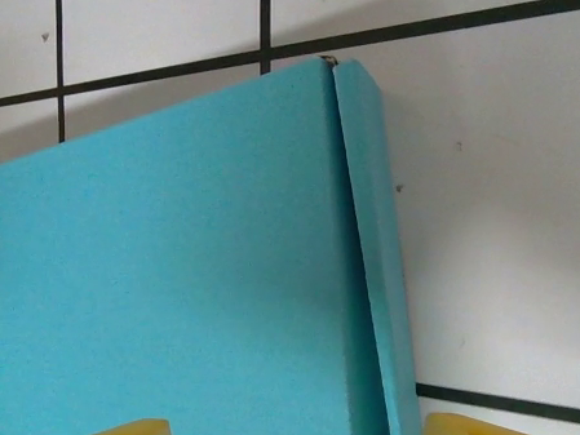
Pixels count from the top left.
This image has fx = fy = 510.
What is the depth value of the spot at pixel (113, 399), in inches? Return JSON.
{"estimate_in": 6.1}
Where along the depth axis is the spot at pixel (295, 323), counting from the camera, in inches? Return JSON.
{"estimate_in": 4.9}
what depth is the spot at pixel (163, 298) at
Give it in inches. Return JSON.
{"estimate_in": 5.8}
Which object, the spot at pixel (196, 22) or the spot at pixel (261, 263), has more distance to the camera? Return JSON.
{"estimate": "spot at pixel (196, 22)"}
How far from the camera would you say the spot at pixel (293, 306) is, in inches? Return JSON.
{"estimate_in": 4.9}
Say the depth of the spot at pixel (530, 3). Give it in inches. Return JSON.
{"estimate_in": 5.1}
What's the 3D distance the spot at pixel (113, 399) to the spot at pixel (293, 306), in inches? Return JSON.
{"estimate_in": 2.9}
